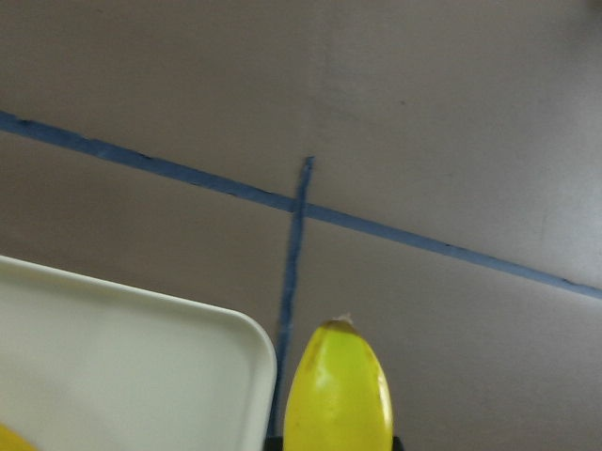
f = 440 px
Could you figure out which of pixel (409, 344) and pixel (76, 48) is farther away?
pixel (409, 344)
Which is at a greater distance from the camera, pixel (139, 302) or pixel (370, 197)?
pixel (370, 197)
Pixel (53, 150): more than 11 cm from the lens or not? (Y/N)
Y
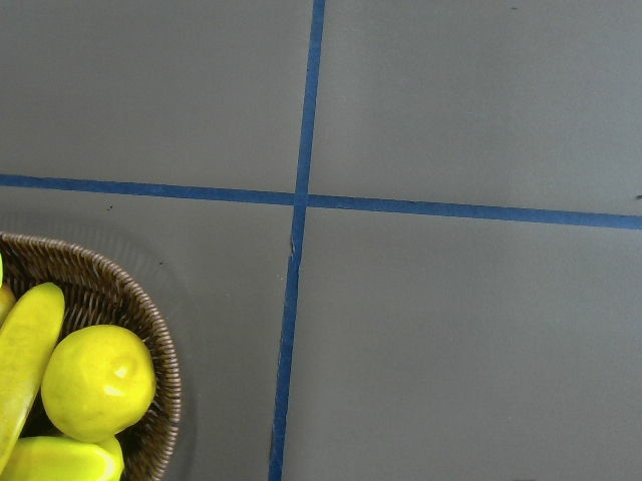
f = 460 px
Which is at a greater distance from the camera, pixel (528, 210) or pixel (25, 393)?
pixel (528, 210)
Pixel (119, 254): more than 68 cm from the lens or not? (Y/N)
N
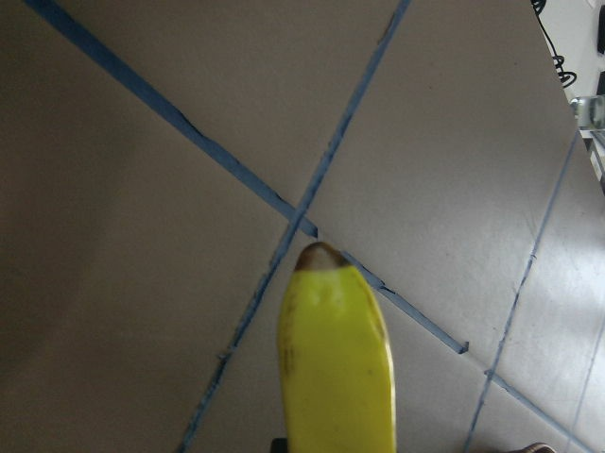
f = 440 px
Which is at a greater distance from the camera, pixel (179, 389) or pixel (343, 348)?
pixel (179, 389)
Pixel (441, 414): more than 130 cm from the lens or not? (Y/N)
N
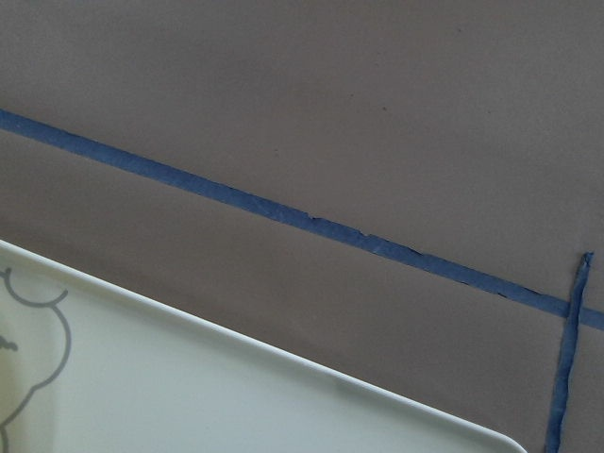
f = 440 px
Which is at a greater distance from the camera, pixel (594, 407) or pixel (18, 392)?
pixel (594, 407)
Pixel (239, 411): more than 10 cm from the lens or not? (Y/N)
Y
